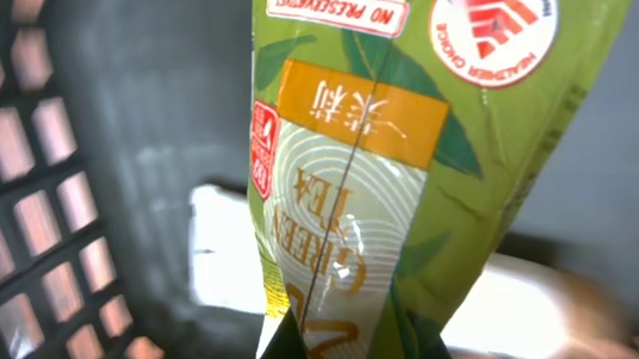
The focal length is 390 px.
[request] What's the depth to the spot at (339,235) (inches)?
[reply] 2.6 inches.
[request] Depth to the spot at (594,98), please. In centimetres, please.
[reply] 18.1 centimetres.
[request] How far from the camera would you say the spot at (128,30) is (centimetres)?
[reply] 18.7 centimetres.
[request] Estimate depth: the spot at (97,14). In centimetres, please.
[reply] 18.4 centimetres.
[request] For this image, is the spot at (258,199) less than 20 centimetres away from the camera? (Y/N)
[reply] Y.
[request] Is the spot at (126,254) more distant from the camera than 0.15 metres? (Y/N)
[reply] Y.
